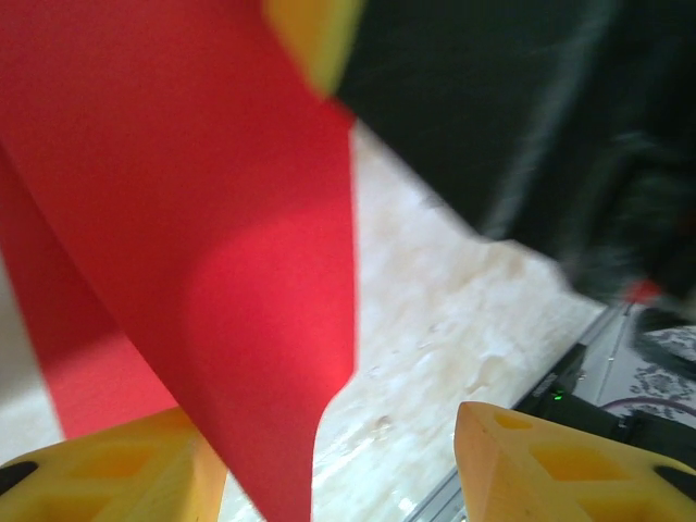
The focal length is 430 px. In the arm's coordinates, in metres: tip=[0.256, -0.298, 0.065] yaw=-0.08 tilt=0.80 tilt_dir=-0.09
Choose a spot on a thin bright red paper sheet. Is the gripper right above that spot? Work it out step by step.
Thin bright red paper sheet: pixel (196, 218)
Where the gripper would land: (224, 329)
Error right in the picture ≈ -0.003 m
Error up in the picture ≈ 0.035 m
Picture right, in the arm's axes = (cos(yaw), sin(yaw)) = (cos(-0.08), sin(-0.08)) = (0.997, -0.080)
Picture up, in the arm's axes = (-sin(yaw), cos(yaw)) = (0.080, 0.997)
Move = error right × picture right + error up × picture up = -0.003 × (0.997, -0.080) + 0.035 × (0.080, 0.997) = (0.000, 0.035) m
Target = tip + move = (0.256, -0.298) + (0.000, 0.035) = (0.256, -0.263) m
Distance to move = √(0.000² + 0.035²) = 0.035 m
Lined up (within 0.02 m)? 0.035 ≥ 0.02, so no
